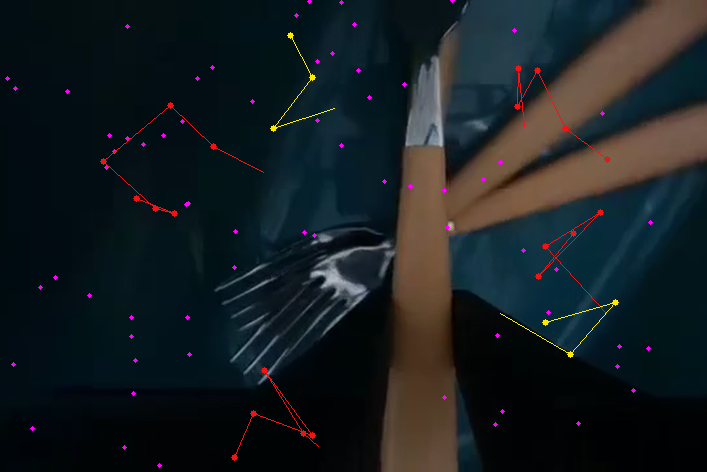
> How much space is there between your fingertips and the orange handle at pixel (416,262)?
0.6 inches.
